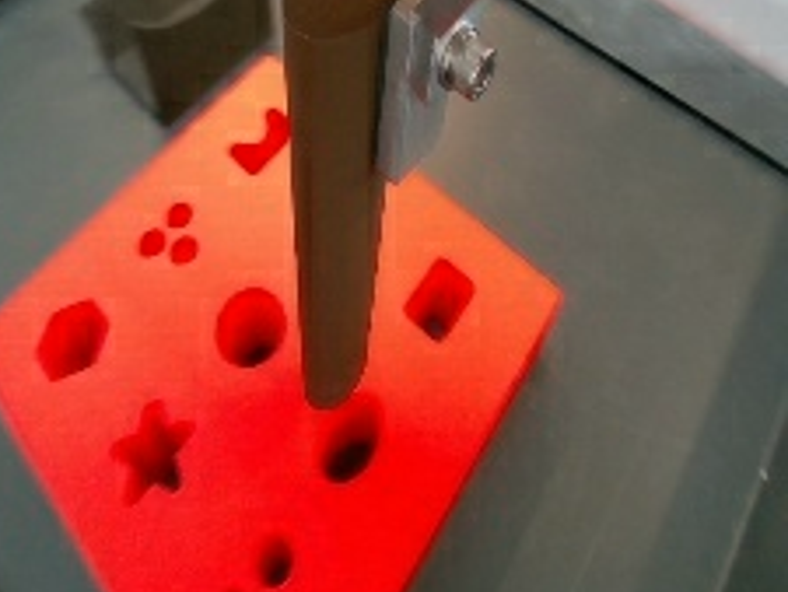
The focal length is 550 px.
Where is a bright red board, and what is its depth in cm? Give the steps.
Position in the image: (155, 397)
Endpoints: (75, 242), (430, 538)
Apparent size = √((430 − 75)² + (538 − 242)²) = 462 px
Actual size ≈ 23.0 cm
Depth = focal length × actual size / apparent size = 550 × 23.0 / 462 = 27.4 cm
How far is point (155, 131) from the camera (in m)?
0.433
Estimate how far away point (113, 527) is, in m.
0.247
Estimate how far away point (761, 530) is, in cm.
27.6
